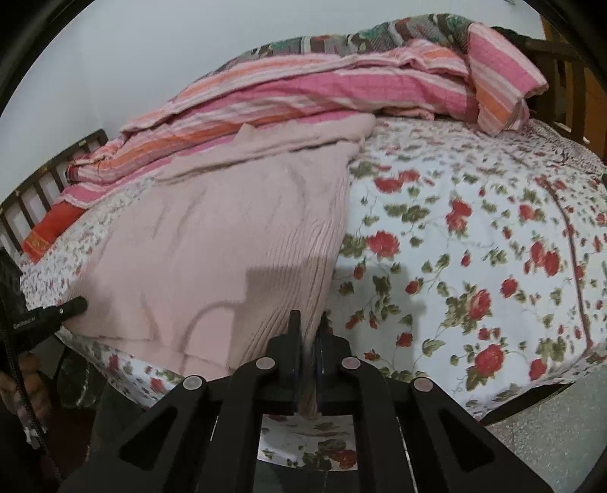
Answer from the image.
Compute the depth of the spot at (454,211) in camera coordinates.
approx. 14.8 cm
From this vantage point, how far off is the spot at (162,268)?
approx. 17.3 cm
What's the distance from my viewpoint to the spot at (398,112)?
approx. 45.6 cm
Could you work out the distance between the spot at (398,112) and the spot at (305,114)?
approx. 22.7 cm
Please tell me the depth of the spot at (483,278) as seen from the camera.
approx. 12.2 cm
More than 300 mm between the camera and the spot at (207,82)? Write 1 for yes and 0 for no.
1
